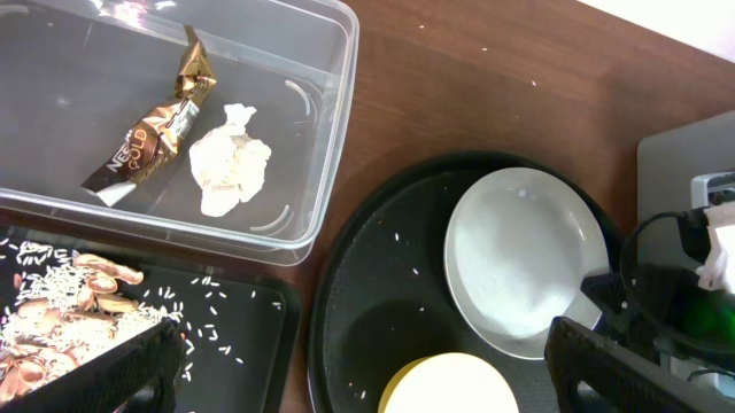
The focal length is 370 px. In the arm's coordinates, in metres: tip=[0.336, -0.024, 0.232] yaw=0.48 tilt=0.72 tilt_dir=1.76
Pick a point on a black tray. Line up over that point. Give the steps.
Black tray: at (386, 319)
Spot straight below the gripper: (298, 306)
Gap right in the picture ~ 0.080 m
Gap up in the picture ~ -0.011 m
Picture right, in the arm's axes = (cos(yaw), sin(yaw)) = (cos(0.48), sin(0.48)) = (0.887, 0.462)
Picture up, in the arm's axes = (-sin(yaw), cos(yaw)) = (-0.462, 0.887)
Move = gap right * picture right + gap up * picture up = 0.080 * (0.887, 0.462) + (-0.011) * (-0.462, 0.887) = (0.076, 0.027) m
New position = tip + move = (0.336, -0.024) + (0.076, 0.027) = (0.412, 0.003) m
Distance to move = sqrt(0.076**2 + 0.027**2) = 0.081 m
Lined up already (within 0.02 m)? 0.081 >= 0.02, so no
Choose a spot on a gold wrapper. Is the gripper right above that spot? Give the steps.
Gold wrapper: at (156, 135)
Spot straight below the gripper: (298, 306)
Gap right in the picture ~ -0.120 m
Gap up in the picture ~ 0.131 m
Picture right, in the arm's axes = (cos(yaw), sin(yaw)) = (cos(0.48), sin(0.48)) = (0.887, 0.462)
Picture up, in the arm's axes = (-sin(yaw), cos(yaw)) = (-0.462, 0.887)
Move = gap right * picture right + gap up * picture up = -0.120 * (0.887, 0.462) + 0.131 * (-0.462, 0.887) = (-0.167, 0.061) m
New position = tip + move = (0.336, -0.024) + (-0.167, 0.061) = (0.169, 0.037) m
Distance to move = sqrt((-0.167)**2 + 0.061**2) = 0.178 m
Lined up (within 0.02 m)? 0.178 >= 0.02, so no
